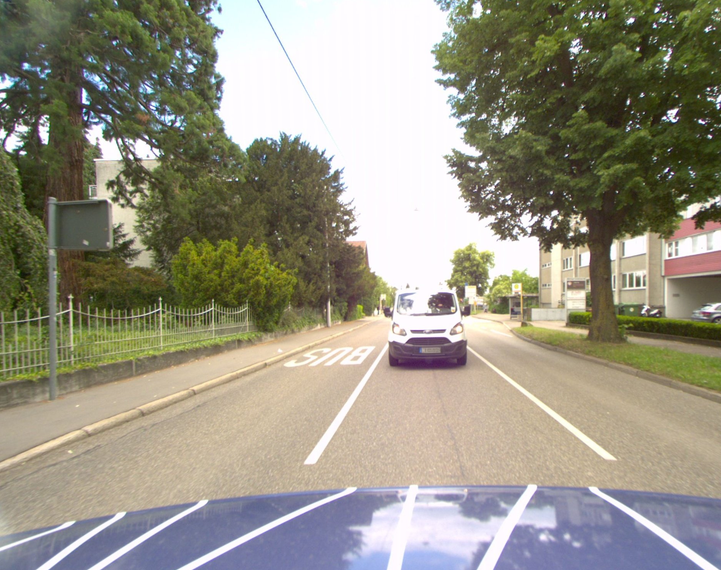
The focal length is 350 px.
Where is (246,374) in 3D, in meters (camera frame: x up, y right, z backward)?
(-2.22, -2.72, -8.99)

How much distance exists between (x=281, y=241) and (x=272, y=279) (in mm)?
6715

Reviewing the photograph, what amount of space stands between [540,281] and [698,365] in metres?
53.4

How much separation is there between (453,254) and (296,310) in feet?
195

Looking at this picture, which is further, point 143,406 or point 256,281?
point 256,281

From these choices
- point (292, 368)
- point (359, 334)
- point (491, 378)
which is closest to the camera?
point (491, 378)

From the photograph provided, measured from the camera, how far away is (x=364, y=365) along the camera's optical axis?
32.3 ft

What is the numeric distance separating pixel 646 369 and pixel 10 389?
37.8ft

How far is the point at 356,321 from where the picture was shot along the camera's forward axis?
107ft

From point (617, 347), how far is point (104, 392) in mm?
12663

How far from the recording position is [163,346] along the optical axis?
9.55 m

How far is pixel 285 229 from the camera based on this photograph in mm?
20220

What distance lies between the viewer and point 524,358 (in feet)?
32.5

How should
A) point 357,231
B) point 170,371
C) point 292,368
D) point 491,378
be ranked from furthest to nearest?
point 357,231 > point 292,368 > point 170,371 > point 491,378

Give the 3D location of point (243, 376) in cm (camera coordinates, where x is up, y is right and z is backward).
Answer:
(-222, -273, -883)

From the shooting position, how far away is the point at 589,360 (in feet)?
28.8

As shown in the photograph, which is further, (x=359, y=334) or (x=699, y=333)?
(x=359, y=334)

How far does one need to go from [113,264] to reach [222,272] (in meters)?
6.30

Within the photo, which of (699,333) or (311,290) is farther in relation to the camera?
(311,290)

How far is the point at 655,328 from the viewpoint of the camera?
42.4ft

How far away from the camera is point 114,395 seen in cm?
723

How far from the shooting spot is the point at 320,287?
21409 mm

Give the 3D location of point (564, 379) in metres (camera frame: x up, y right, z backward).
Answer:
(-2.09, 4.56, -7.12)
